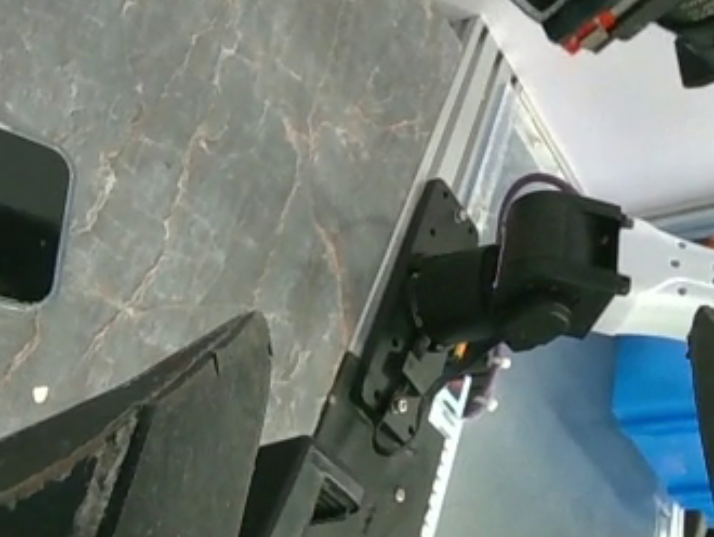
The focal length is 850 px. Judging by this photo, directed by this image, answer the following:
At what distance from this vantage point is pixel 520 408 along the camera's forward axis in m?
0.693

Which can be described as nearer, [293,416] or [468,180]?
[293,416]

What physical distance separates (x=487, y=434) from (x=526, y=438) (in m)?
0.065

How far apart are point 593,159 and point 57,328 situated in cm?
62.1

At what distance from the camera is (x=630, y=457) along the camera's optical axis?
86.2 cm

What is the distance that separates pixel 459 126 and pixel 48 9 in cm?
36.7

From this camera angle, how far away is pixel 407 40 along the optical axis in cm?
65.9

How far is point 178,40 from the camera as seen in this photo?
466 mm

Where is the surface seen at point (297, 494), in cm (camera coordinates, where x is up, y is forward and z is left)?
(-5.2, 20.3, 1.3)

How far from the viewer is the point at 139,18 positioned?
0.448 metres

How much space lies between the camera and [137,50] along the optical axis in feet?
1.454

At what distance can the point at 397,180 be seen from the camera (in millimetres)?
613

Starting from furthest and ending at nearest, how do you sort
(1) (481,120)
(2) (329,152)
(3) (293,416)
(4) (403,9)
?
(1) (481,120) → (4) (403,9) → (2) (329,152) → (3) (293,416)

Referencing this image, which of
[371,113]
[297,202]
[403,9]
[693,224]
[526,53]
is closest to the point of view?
[297,202]

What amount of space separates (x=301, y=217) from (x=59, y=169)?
0.543 ft

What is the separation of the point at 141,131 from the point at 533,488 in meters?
0.429

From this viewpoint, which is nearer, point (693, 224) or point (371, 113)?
point (371, 113)

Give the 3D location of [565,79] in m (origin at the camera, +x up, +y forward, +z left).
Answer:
(0.183, 0.793, -0.201)

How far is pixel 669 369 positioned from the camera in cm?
81.5

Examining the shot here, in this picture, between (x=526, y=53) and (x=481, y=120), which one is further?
(x=526, y=53)

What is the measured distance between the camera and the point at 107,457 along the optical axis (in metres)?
0.091

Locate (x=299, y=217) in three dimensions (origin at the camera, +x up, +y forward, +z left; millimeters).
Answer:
(31, 520, 33)

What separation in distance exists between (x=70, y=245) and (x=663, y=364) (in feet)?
2.028
